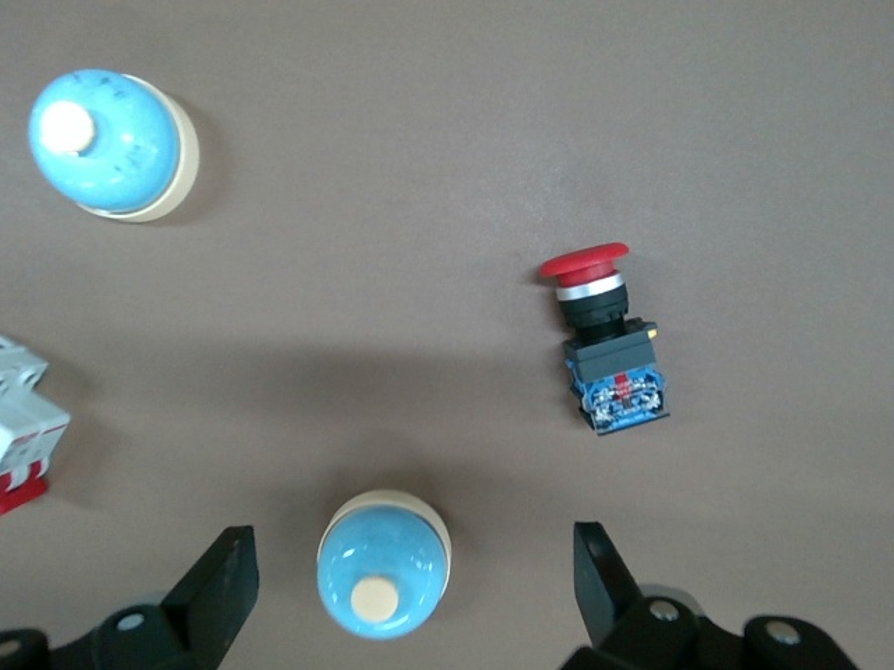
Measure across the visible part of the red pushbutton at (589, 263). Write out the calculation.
True size ≈ 3.2 cm
Endpoints: (555, 275), (629, 251)
Size in the image = √((629 - 555)² + (275 - 251)²) = 78 px
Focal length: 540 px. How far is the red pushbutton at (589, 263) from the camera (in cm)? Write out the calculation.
Distance = focal length · true size / size in the image = 540 · 3.2 / 78 = 22.2 cm
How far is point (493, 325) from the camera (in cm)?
25.5
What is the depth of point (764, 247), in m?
0.248
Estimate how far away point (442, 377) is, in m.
0.258
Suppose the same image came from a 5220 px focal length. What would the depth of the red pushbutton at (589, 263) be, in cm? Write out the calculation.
Distance = focal length · true size / size in the image = 5220 · 3.2 / 78 = 214.2 cm
